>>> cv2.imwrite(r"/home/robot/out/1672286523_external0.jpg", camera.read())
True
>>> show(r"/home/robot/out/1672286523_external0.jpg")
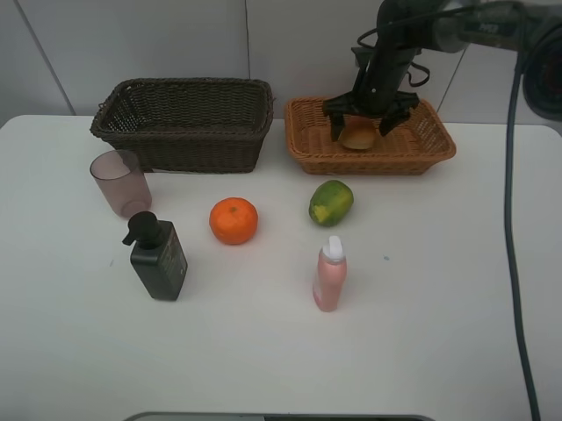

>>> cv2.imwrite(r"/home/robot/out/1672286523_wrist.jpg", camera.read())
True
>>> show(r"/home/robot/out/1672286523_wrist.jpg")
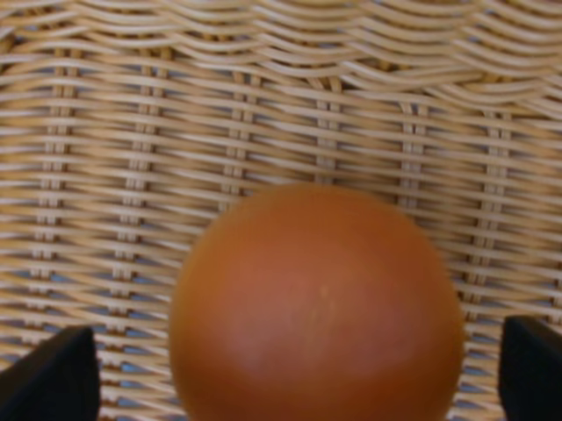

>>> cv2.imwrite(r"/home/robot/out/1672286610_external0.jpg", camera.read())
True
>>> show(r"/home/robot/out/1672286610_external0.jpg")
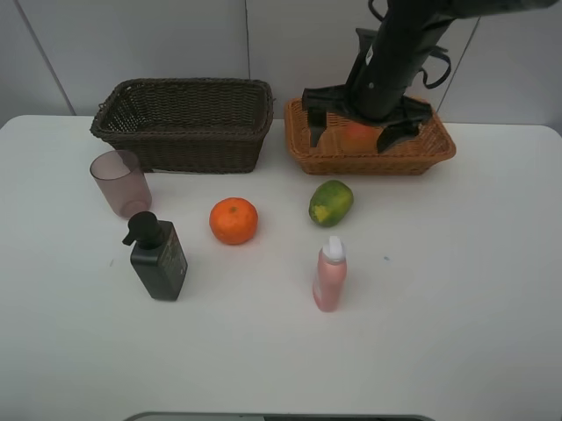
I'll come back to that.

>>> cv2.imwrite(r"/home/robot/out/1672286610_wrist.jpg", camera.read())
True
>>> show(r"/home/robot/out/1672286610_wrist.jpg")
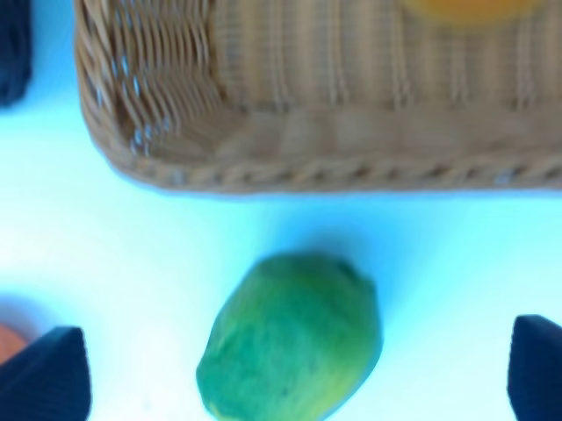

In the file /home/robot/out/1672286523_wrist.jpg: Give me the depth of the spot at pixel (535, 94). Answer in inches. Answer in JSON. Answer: {"estimate_in": 6}
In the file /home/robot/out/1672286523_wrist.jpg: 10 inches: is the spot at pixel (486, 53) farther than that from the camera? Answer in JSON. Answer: {"estimate": false}
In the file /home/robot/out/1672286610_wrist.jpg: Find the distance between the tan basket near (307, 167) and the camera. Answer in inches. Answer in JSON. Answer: {"estimate_in": 7}
